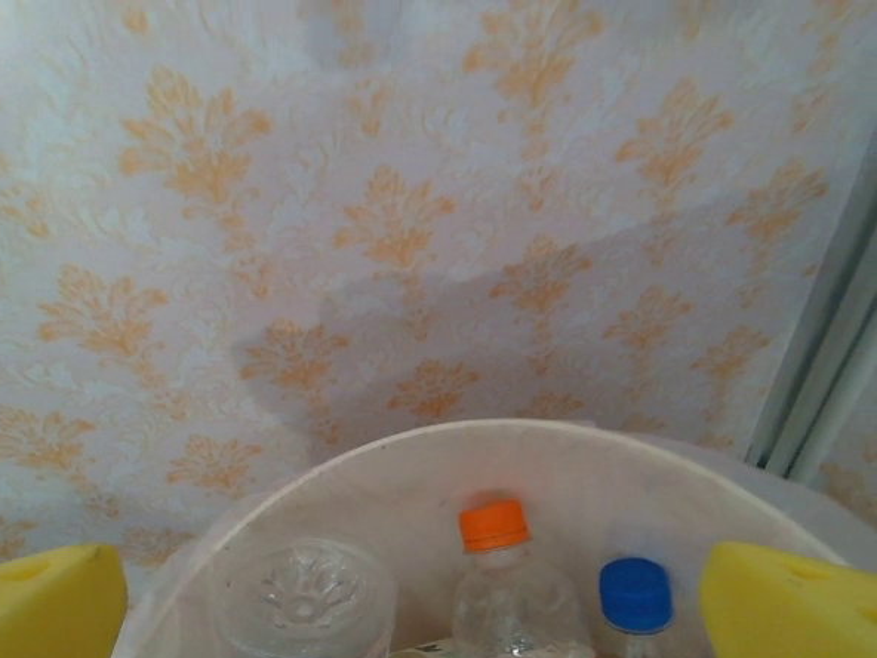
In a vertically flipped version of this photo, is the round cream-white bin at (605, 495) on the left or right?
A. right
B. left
A

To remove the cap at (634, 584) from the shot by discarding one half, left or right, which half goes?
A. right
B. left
A

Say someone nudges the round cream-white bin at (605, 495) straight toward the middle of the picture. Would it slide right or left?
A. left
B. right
A

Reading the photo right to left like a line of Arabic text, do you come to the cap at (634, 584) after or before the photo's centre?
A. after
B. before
B

